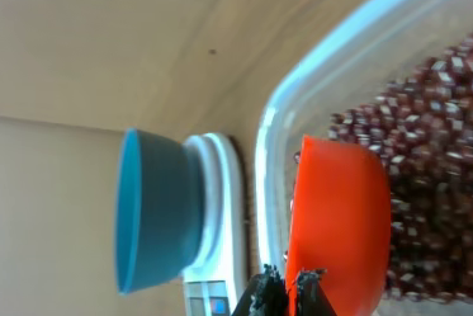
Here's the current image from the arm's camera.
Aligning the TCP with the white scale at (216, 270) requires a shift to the left.
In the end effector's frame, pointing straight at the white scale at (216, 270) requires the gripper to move down.
